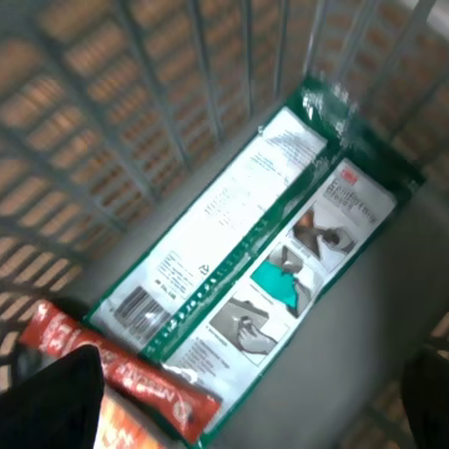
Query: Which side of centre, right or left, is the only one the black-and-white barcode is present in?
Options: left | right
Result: left
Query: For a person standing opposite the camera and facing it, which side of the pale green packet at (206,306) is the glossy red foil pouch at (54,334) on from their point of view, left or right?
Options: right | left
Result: right
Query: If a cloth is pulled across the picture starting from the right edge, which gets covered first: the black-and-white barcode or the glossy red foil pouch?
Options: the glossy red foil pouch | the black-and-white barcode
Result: the black-and-white barcode
